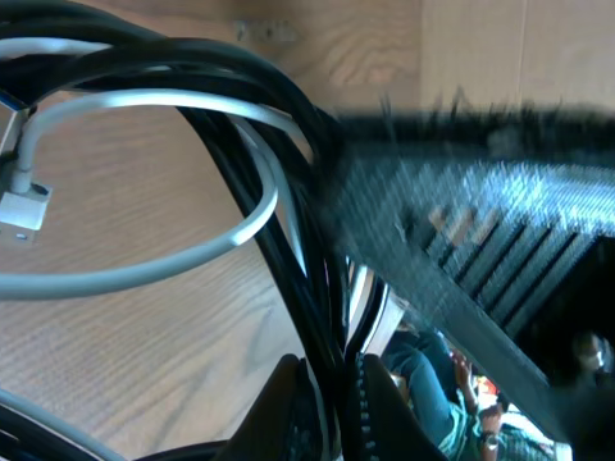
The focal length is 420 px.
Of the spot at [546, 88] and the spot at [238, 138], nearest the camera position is the spot at [238, 138].
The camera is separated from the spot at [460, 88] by 72.6 centimetres.
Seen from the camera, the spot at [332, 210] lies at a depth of 7.7 centimetres.
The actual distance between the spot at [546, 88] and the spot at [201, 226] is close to 64.6 centimetres.
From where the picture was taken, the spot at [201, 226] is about 28.1 centimetres away.
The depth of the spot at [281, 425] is 6.5 centimetres.
